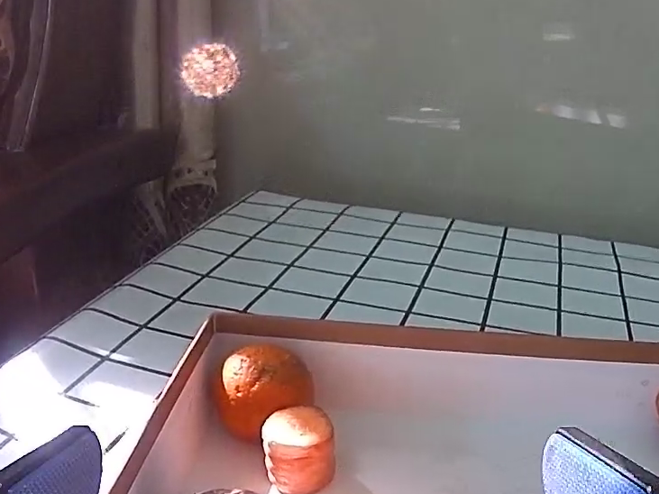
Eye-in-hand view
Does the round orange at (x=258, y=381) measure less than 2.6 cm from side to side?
no
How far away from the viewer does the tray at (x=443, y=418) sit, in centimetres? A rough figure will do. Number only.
31
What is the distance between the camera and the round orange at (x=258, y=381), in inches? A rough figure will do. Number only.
11
